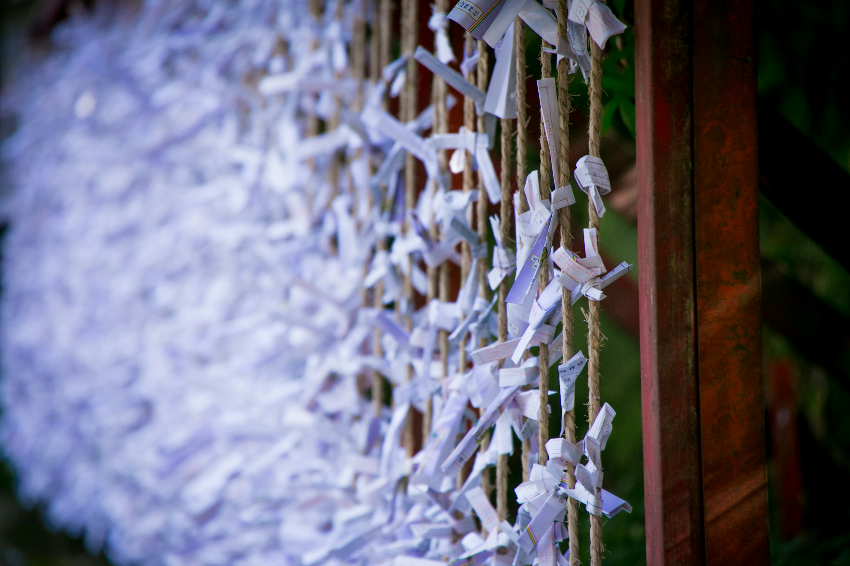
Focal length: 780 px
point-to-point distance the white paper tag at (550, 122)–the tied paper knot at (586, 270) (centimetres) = 10.0
